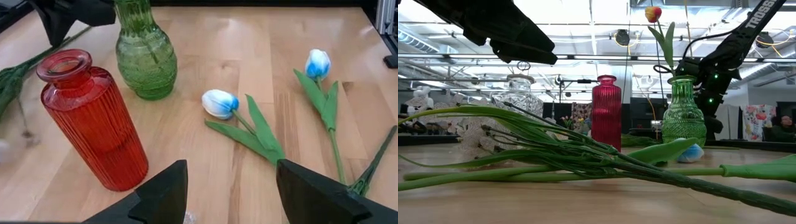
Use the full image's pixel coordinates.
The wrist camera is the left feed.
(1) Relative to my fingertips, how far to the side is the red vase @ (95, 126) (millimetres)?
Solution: 94 mm to the left
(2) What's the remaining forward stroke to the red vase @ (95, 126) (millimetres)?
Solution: 73 mm
